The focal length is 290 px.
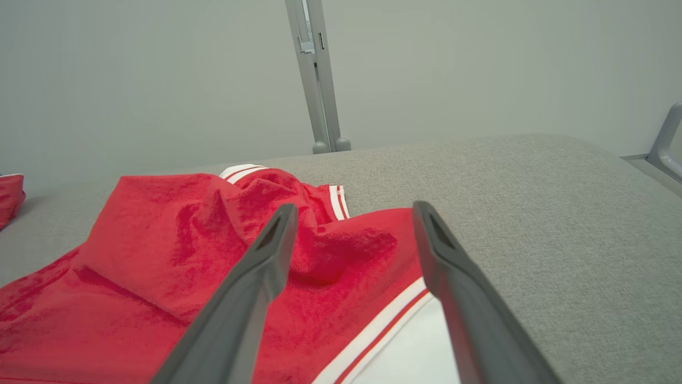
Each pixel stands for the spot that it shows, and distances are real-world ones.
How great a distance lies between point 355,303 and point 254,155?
64.2 cm

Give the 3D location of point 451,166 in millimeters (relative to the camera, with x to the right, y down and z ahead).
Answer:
(146, -33, 381)

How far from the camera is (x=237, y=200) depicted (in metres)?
0.261

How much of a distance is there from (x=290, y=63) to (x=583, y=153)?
0.573 m

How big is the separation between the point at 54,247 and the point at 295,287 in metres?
0.330

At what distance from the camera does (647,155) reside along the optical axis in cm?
84.1

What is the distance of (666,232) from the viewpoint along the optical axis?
0.853ft

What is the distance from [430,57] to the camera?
2.103ft

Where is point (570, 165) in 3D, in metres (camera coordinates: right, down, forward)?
(0.295, -0.034, 0.364)

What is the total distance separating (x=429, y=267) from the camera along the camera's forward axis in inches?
3.49

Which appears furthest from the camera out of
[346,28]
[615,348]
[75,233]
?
[346,28]

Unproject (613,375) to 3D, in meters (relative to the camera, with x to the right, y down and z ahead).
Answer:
(0.175, 0.118, 0.176)

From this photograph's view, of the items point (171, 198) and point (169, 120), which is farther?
point (169, 120)

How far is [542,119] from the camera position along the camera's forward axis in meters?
0.734

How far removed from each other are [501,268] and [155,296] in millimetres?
288

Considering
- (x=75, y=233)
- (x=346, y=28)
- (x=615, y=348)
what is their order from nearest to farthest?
(x=615, y=348) < (x=75, y=233) < (x=346, y=28)

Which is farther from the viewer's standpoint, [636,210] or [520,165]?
[520,165]

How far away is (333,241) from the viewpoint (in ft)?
0.740

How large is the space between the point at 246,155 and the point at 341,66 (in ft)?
1.118

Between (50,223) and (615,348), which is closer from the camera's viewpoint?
(615,348)

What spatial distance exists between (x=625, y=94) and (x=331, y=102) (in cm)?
74.4

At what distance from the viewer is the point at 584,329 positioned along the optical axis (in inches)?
7.85

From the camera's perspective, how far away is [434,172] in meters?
0.375
